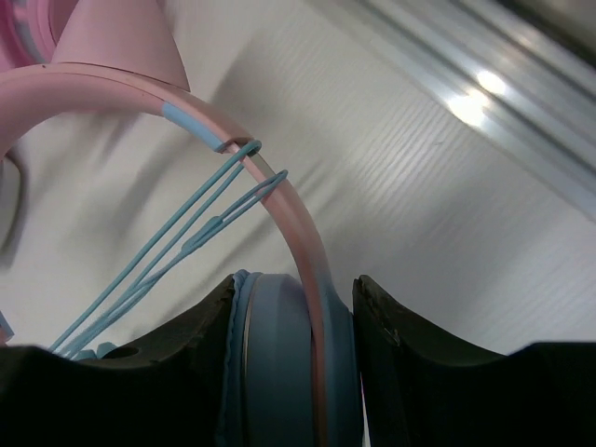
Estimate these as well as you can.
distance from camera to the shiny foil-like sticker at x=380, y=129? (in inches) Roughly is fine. Shiny foil-like sticker not found.
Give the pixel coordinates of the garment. Garment not visible.
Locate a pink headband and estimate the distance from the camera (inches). x=296, y=219, 4 inches
